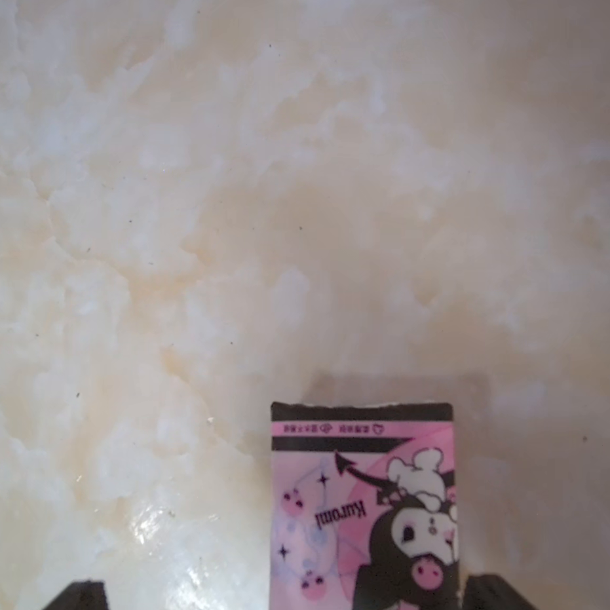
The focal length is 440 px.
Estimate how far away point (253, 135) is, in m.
0.175
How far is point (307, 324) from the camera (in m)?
0.158
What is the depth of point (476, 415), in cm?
14.0
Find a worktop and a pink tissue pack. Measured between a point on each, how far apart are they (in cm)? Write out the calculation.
Worktop: pixel (191, 590), depth ≈ 15.3 cm
Pink tissue pack: pixel (362, 554), depth ≈ 11.8 cm
Gap across the image ≈ 5.8 cm
Depth gap = 15.3 − 11.8 = 3.5 cm
Total distance = √(gap across the image² + depth gap²) = √(5.8² + 3.5²) = 6.8 cm
